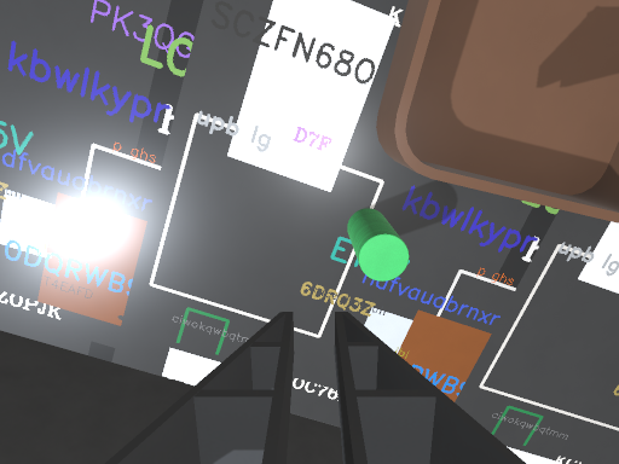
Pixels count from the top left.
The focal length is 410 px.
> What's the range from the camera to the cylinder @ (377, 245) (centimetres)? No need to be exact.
28
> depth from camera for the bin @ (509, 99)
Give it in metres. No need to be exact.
0.33
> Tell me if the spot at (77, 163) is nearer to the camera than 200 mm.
no
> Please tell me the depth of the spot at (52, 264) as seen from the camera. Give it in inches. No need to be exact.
14
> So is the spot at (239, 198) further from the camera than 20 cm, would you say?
yes
